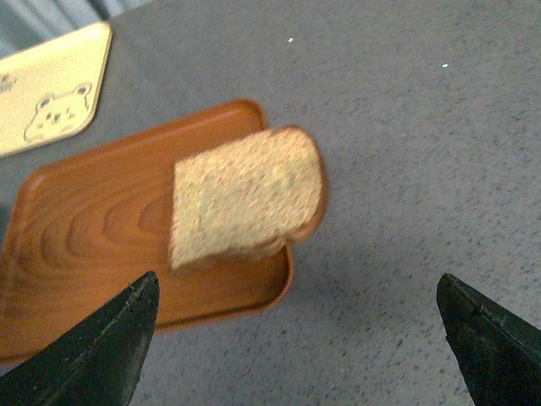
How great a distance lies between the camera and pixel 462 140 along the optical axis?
0.913 ft

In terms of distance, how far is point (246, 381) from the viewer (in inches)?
9.63

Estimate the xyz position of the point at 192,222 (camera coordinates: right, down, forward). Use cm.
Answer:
(-6.9, 1.3, 29.4)

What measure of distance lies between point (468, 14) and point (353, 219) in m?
0.251

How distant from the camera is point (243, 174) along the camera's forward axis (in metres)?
0.293

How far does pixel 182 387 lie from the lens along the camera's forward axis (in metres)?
0.256

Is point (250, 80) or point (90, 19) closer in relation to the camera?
point (250, 80)

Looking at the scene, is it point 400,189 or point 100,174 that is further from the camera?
point 100,174

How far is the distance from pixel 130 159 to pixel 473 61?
1.191 feet

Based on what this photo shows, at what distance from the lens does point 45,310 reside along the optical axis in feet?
1.046

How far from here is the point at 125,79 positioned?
0.456 metres

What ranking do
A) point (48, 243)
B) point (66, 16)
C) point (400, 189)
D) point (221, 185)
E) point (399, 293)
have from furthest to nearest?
point (66, 16) → point (48, 243) → point (221, 185) → point (400, 189) → point (399, 293)

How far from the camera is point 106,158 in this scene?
391 mm

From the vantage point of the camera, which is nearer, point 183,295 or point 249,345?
point 249,345

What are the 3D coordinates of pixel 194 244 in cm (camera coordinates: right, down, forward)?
(-6.4, 3.1, 28.3)

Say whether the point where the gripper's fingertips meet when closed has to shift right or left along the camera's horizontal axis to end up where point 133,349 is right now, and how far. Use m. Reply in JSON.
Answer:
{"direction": "left", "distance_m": 0.042}

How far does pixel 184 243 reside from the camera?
28.8cm

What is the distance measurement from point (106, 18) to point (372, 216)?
56.0 cm

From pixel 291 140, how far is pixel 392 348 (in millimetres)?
176

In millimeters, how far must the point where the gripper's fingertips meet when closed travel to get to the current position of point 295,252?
179

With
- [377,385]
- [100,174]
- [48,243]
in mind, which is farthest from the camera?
[100,174]

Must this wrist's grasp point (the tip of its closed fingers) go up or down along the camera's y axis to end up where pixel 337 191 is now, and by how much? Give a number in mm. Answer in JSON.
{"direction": "up", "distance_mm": 36}

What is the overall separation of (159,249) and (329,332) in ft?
0.559

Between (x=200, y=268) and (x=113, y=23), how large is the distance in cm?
47.4

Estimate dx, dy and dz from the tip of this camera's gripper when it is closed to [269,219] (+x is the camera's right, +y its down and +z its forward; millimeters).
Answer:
(-9, -13, 163)

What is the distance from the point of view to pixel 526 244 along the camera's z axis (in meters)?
0.232

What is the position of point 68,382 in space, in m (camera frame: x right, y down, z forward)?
(-0.038, 0.033, 0.062)
